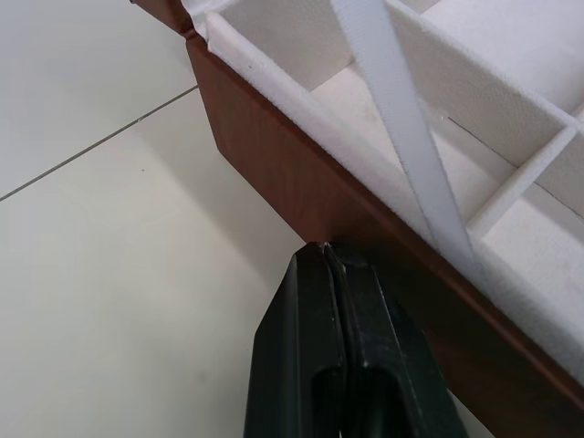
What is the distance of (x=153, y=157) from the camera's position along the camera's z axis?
0.482 feet

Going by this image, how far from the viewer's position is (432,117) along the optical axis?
14.4 cm

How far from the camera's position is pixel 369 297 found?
0.223 ft

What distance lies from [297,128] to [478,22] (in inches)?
5.23

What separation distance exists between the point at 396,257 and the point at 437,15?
0.14 meters

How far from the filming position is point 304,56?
0.12 m

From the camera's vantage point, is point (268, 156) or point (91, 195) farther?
point (91, 195)

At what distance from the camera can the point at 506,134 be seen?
12.7 centimetres

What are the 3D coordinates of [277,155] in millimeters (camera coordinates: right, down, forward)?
(-4, -16, 94)

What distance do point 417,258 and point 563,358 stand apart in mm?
29

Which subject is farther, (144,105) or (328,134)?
(144,105)

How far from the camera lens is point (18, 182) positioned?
0.14 metres

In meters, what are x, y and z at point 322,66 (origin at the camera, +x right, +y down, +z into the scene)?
(0.011, -0.058, 0.137)

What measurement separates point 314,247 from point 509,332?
0.142 feet

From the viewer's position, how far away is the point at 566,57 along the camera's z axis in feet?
0.50

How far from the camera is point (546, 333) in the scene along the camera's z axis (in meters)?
0.06

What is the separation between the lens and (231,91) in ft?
0.30

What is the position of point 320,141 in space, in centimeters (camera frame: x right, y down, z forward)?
(0.6, -1.6, 7.8)

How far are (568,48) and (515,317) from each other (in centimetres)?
15.1

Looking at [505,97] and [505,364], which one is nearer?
[505,364]

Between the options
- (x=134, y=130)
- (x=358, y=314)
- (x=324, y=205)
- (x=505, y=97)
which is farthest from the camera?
(x=134, y=130)

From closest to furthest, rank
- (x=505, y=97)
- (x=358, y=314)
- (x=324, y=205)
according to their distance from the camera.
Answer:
1. (x=358, y=314)
2. (x=324, y=205)
3. (x=505, y=97)

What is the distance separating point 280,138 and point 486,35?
12.9 cm
